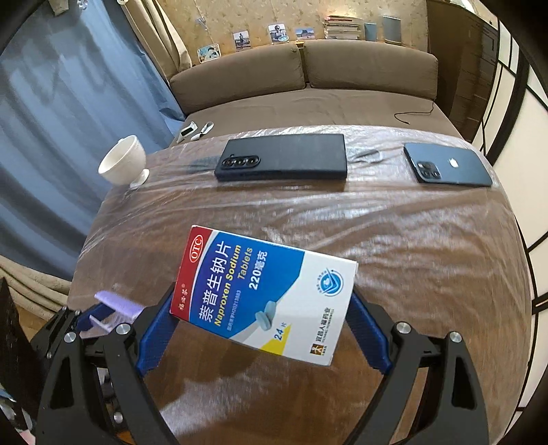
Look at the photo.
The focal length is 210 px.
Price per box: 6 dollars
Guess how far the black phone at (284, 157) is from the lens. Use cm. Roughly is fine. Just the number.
23
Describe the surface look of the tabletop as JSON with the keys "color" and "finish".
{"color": "brown", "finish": "glossy"}
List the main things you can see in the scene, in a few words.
Medicine box, gripper, table, phone-like devices, white cup-shaped object, sofa, curtain
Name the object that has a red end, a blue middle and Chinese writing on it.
It is a box of naproxen sodium tablets.
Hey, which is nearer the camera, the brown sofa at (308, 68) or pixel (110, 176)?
pixel (110, 176)
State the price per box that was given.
The price given is 6 dollars per box.
